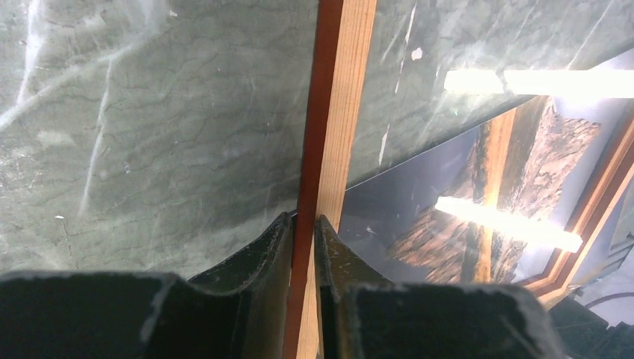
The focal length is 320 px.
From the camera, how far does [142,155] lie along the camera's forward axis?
0.122 m

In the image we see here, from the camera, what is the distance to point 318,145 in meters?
0.154

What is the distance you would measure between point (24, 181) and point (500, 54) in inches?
9.41

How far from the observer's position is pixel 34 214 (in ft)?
0.373

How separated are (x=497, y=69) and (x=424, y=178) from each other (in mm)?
80

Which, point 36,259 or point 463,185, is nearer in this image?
point 36,259

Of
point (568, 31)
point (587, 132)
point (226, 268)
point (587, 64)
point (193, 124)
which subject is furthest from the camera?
point (587, 132)

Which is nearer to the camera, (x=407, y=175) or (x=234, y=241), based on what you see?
(x=234, y=241)

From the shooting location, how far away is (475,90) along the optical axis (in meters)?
0.196

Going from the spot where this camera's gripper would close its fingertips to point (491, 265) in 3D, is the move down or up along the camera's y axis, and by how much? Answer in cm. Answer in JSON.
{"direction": "down", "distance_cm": 5.9}

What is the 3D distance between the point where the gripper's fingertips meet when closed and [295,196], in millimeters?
20

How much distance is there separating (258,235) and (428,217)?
0.120m

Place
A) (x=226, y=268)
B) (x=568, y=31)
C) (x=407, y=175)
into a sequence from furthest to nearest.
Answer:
(x=568, y=31) > (x=407, y=175) > (x=226, y=268)

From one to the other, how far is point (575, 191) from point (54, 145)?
39.8 cm

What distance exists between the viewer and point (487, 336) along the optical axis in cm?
3.0

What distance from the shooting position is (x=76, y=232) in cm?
12.3

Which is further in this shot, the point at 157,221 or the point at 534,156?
the point at 534,156

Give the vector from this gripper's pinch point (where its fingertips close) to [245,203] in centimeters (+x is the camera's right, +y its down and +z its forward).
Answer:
(-2.7, -0.7, 0.4)

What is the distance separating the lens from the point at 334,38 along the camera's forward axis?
0.134 meters

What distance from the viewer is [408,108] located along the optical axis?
0.578 ft

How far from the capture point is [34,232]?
4.57 inches

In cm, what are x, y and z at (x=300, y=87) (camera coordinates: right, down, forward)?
(-0.7, -4.1, 14.1)

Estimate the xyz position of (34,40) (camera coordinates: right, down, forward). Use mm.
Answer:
(-83, -42, 94)

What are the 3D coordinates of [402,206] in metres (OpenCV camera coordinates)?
(0.055, 0.016, 0.204)

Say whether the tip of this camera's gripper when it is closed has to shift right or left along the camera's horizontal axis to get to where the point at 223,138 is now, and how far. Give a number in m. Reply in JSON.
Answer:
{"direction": "left", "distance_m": 0.032}

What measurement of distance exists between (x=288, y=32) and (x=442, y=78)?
95 millimetres

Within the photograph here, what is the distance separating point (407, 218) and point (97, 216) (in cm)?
16.9
